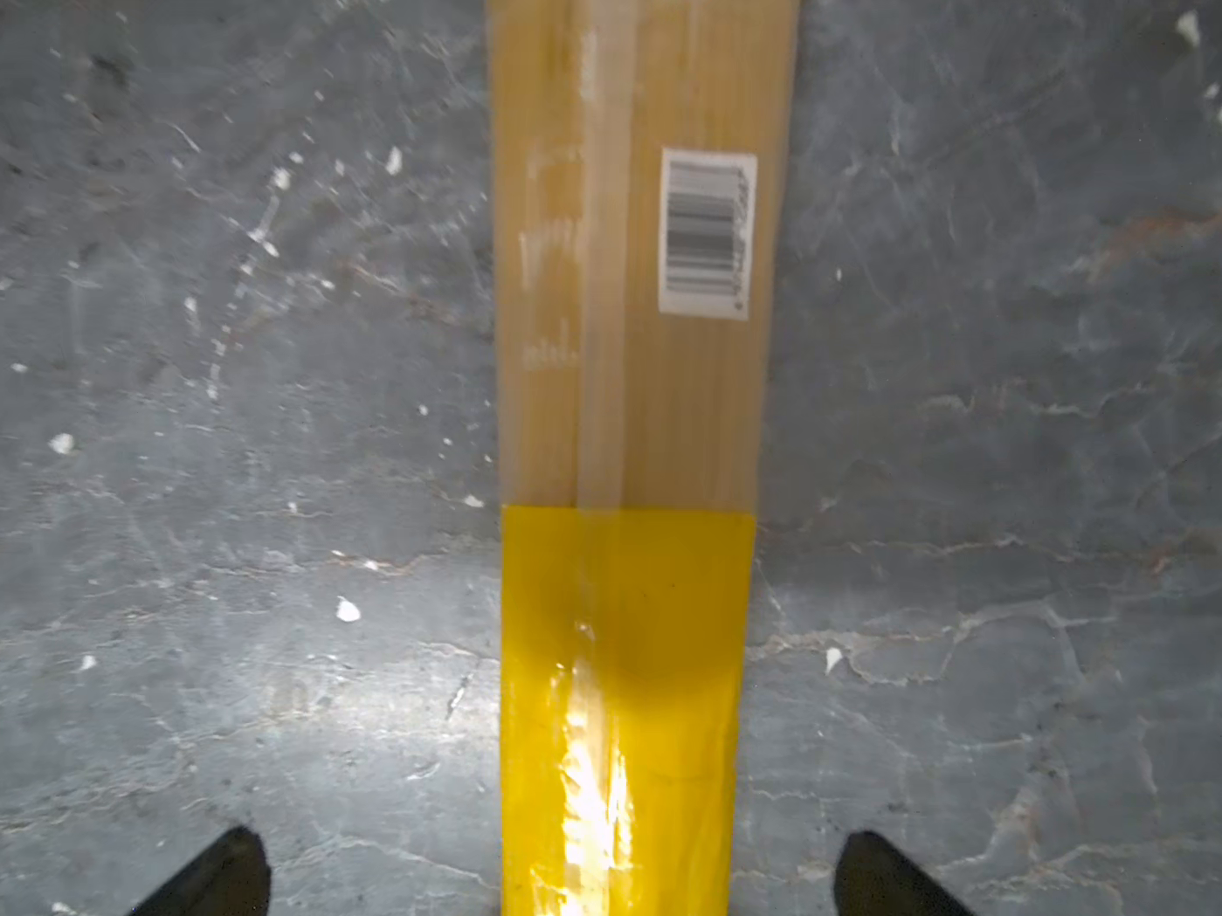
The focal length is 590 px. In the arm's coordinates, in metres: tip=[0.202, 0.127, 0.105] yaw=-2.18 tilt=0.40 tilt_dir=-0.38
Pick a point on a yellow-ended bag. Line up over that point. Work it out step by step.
Yellow-ended bag: at (623, 583)
Spot straight below the gripper: (584, 719)
Error right in the image: about 0.009 m
Error up in the image: about 0.033 m
Image right, in the arm's axes = (cos(yaw), sin(yaw)) = (cos(-2.18), sin(-2.18)) = (-0.572, -0.820)
Image up, in the arm's axes = (-sin(yaw), cos(yaw)) = (0.820, -0.572)
Move = error right * image right + error up * image up = 0.009 * (-0.572, -0.820) + 0.033 * (0.820, -0.572) = (0.022, -0.026) m
Target = tip + move = (0.202, 0.127) + (0.022, -0.026) = (0.224, 0.101) m
Distance to move = sqrt(0.022^2 + (-0.026)^2) = 0.034 m
Lined up already (within 0.02 m)? 0.034 >= 0.02, so no
